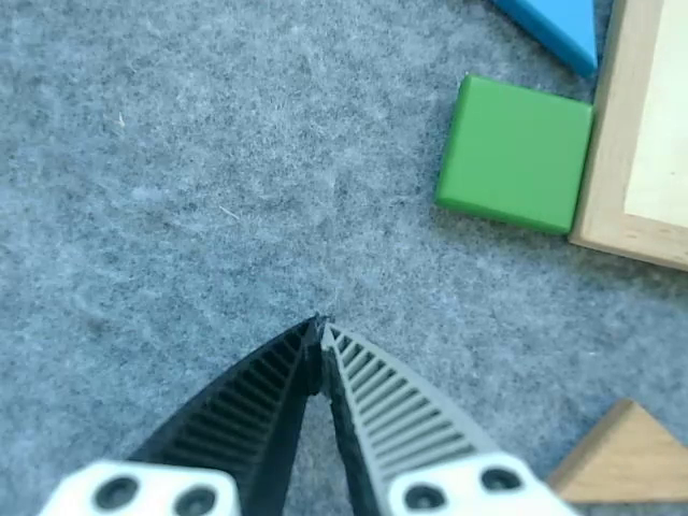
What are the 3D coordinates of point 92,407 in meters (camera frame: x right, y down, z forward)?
(-0.068, 0.040, 0.131)

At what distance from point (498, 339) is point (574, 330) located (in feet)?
0.067

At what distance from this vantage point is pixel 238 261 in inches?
5.27

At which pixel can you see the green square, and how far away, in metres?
(514, 154), 0.125 metres

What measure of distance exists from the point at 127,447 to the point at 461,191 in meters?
0.111

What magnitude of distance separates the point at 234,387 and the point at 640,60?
131mm

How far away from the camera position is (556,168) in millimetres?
125

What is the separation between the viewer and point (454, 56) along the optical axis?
0.138 metres

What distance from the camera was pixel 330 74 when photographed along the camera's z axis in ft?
0.452

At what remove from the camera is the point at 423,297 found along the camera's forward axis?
5.22 inches

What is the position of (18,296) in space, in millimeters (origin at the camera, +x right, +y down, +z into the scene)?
(-89, 10, 134)

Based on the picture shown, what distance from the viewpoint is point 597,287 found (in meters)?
0.132

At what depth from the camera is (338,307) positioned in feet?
0.435

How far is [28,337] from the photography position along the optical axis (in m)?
0.133
